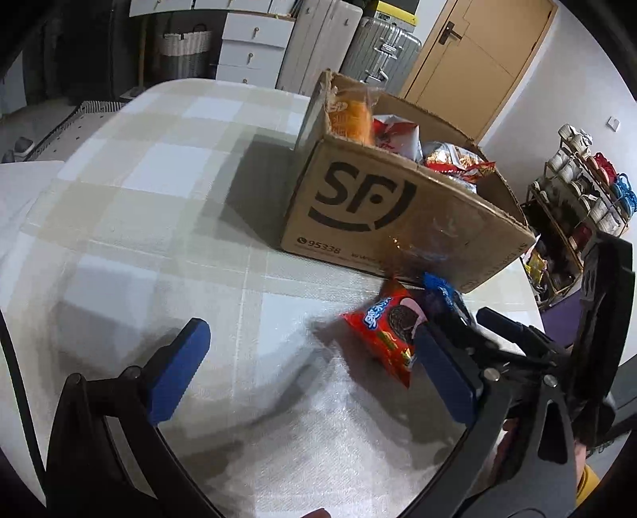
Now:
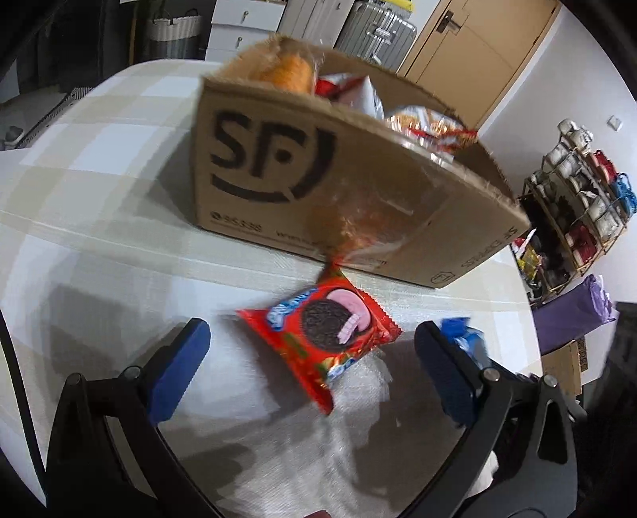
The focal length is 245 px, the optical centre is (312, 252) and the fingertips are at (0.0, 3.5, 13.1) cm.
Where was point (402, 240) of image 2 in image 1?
[445, 258]
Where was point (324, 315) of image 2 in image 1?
[401, 316]
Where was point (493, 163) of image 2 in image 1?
[508, 191]
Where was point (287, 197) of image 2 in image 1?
[369, 227]
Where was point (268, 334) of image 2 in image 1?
[366, 332]
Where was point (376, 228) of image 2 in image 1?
[427, 249]
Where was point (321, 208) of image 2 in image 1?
[391, 235]
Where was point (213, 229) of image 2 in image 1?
[294, 251]
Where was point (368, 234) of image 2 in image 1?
[421, 254]
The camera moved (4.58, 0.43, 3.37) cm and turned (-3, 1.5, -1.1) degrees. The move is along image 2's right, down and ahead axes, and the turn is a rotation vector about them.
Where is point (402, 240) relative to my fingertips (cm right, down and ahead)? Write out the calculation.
Match in image 1: (445, 258)
Lens distortion: too large to triangulate
Estimated depth ≈ 13.4 cm
Right of the camera ≈ 5.2 cm
Down from the camera ≈ -0.7 cm
From the fingertips = (right, down, depth) - fingertips = (5.2, -0.7, 13.4) - (0.0, 3.5, 13.1) = (5.2, -4.2, 0.3) cm
Is that point where the fingertips would close? no
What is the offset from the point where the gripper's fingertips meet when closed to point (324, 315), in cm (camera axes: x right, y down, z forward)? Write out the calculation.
Match in image 1: (401, 316)
Lens distortion: too large to triangulate
Estimated depth ≈ 12.4 cm
Right of the camera = (x - centre x) * depth / focal length = (324 - 312) * 12.4 / 245 = 0.6 cm
Down from the camera = (y - centre y) * depth / focal length = (315 - 252) * 12.4 / 245 = 3.2 cm
From the fingertips = (right, down, depth) - fingertips = (0.6, 3.2, 12.4) - (0.0, 3.5, 13.1) = (0.6, -0.3, -0.7) cm
Is that point where the fingertips would close? yes
